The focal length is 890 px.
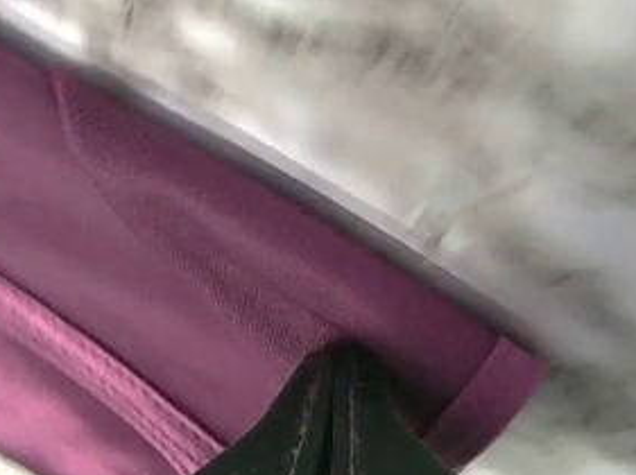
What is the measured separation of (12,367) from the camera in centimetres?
22.0

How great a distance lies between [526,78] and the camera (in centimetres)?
9.9

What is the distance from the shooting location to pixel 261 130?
12.8cm

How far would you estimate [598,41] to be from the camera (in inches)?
3.59

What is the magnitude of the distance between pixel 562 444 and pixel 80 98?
0.094 m

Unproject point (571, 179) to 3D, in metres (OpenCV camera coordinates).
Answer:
(0.030, -0.007, 0.105)

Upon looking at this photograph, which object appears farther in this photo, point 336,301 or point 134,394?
point 134,394

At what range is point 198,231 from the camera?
0.142 meters

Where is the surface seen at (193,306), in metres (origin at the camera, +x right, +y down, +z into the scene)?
(-0.022, 0.012, 0.158)

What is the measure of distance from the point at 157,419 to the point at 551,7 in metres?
0.133

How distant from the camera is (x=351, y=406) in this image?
11.8 centimetres

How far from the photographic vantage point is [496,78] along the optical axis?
10.1cm

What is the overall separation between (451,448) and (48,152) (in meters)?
0.082

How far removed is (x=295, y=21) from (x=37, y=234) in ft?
0.274

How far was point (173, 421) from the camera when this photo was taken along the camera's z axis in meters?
0.189

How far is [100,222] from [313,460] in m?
0.075

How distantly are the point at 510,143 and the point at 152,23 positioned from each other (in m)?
0.053

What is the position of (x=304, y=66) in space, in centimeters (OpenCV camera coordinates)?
(-0.2, -2.2, 11.5)

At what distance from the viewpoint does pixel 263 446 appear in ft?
0.336

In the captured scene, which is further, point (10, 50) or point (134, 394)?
point (134, 394)
